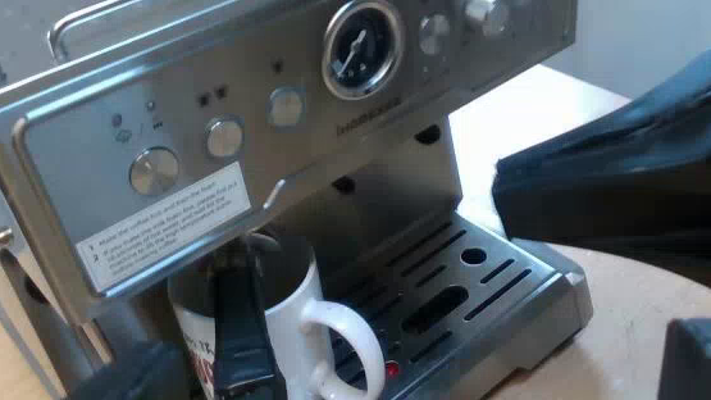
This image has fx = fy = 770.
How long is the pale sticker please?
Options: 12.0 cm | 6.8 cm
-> 6.8 cm
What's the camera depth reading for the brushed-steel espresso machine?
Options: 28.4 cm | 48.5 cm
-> 28.4 cm
